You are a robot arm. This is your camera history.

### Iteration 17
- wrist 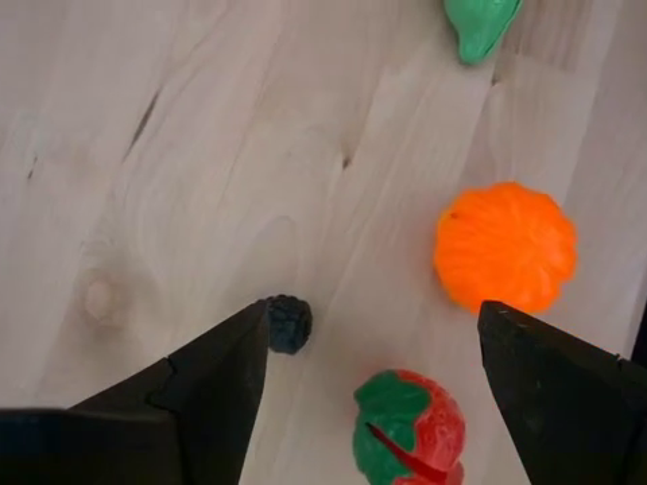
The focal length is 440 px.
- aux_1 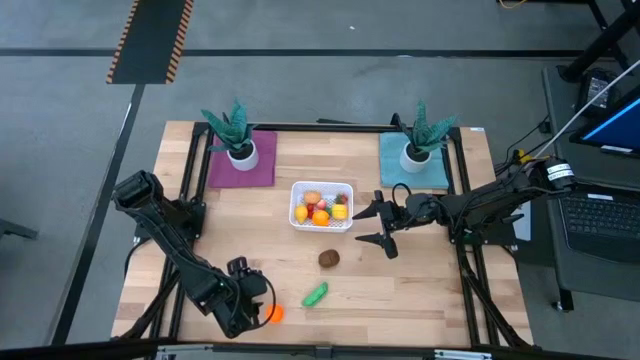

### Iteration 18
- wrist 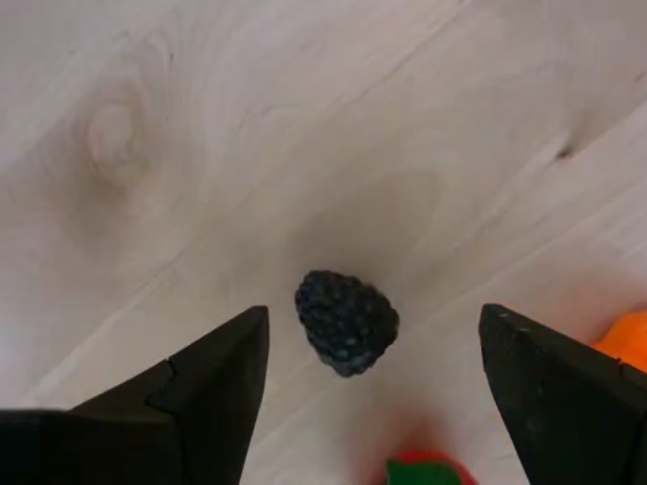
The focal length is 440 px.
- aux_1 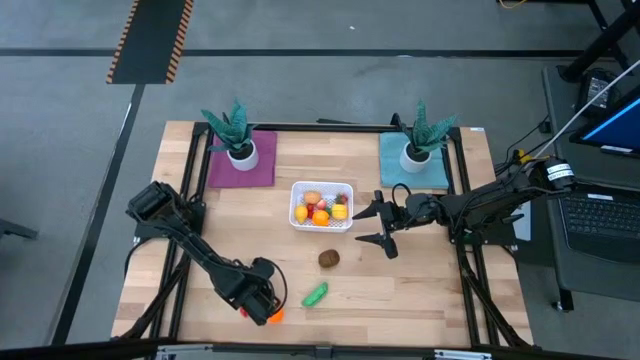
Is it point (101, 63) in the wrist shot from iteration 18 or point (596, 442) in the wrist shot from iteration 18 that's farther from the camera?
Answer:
point (101, 63) in the wrist shot from iteration 18

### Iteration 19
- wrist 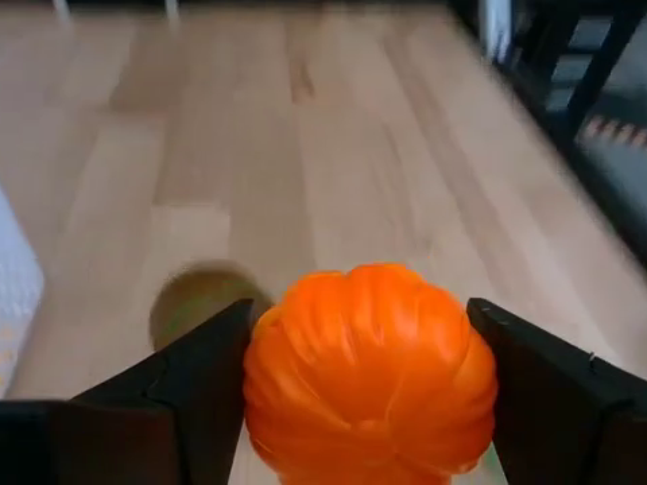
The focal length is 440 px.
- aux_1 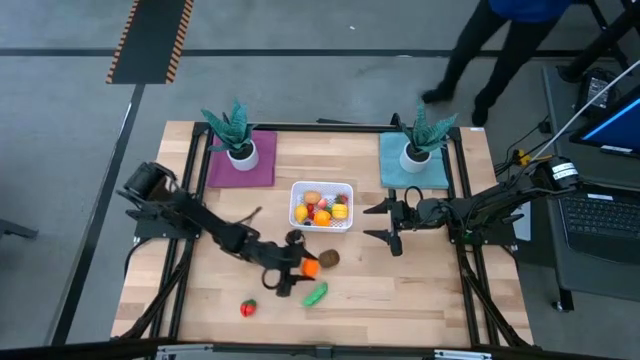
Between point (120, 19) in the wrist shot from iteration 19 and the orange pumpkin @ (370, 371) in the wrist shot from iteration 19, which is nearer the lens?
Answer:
orange pumpkin @ (370, 371) in the wrist shot from iteration 19
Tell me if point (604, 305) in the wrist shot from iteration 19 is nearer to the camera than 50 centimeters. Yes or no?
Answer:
Yes.
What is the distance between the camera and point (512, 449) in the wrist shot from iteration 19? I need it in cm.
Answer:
8.7
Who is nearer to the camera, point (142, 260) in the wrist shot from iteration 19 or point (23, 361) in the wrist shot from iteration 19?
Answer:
point (23, 361) in the wrist shot from iteration 19
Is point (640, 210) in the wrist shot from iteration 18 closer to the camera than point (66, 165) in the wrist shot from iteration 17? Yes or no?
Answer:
Yes.
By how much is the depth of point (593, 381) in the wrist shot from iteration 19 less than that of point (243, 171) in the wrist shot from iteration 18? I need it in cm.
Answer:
4.5
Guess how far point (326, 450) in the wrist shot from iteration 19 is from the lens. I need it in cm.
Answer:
7.5
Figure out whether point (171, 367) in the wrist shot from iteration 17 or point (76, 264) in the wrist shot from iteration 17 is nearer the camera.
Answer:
point (171, 367) in the wrist shot from iteration 17
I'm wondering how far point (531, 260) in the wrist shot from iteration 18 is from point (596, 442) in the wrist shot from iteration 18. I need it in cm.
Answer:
6.1
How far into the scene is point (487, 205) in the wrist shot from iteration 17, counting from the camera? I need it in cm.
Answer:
14.8
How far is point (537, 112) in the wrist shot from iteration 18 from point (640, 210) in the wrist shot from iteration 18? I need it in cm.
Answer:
3.8
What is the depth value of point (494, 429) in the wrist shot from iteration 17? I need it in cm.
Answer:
15.7
